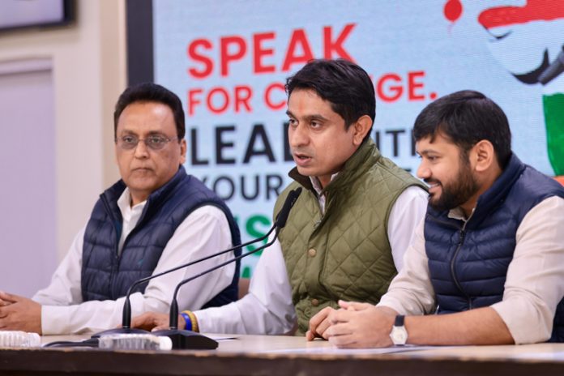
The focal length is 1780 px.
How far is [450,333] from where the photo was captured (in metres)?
4.30

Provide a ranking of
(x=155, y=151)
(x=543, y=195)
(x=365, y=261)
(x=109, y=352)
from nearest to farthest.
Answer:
(x=109, y=352) < (x=543, y=195) < (x=365, y=261) < (x=155, y=151)

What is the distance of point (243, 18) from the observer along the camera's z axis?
852 centimetres

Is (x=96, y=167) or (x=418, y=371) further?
(x=96, y=167)

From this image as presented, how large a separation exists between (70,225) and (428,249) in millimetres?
4331

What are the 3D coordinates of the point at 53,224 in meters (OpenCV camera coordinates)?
(-1.23, 0.19, 9.60)

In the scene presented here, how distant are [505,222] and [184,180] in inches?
92.8

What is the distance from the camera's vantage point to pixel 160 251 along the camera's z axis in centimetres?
655

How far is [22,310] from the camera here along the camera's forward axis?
5.99m

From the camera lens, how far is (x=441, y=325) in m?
4.30

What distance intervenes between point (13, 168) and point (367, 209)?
448 cm

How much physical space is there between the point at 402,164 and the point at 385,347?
3.53 m

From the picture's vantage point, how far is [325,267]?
5.78 m

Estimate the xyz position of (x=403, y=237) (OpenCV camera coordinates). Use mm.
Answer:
(383, 157, 5631)

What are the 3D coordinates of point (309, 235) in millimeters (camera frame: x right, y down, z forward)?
(90, 157, 5910)

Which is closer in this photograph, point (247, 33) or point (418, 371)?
point (418, 371)

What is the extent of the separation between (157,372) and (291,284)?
2.65m

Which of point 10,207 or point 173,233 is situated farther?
point 10,207

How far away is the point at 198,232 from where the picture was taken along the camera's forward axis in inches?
257

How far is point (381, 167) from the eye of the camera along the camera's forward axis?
19.7 feet

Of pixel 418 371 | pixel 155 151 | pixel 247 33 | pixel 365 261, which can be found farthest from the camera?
pixel 247 33

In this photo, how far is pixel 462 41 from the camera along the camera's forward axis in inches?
300

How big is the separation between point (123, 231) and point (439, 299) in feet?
6.67
